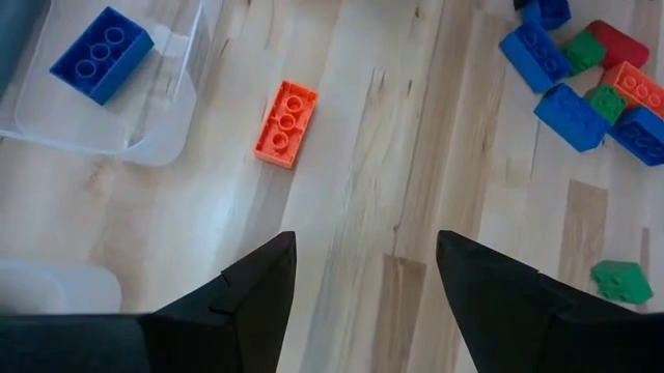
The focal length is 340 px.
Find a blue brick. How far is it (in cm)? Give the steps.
Location: (95, 66)
Edges: (75, 88), (133, 22)
Span in the image = sqrt((133 - 75)**2 + (88 - 22)**2) = 88 px
Real span ~ 6.4 cm
Depth = focal length * real span / span in the image = 340 * 6.4 / 88 = 24.7 cm
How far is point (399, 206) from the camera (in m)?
0.295
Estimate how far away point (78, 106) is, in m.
0.259
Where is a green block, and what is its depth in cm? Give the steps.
Location: (605, 99)
Edges: (593, 89), (620, 113)
Span in the image = sqrt((620 - 593)**2 + (113 - 89)**2) = 36 px
Real span ~ 3.4 cm
Depth = focal length * real span / span in the image = 340 * 3.4 / 36 = 32.1 cm
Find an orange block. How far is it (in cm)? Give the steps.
Location: (288, 115)
Edges: (271, 161), (300, 86)
Span in the image = sqrt((300 - 271)**2 + (161 - 86)**2) = 80 px
Real span ~ 6.7 cm
Depth = focal length * real span / span in the image = 340 * 6.7 / 80 = 28.5 cm
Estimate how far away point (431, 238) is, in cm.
29.6
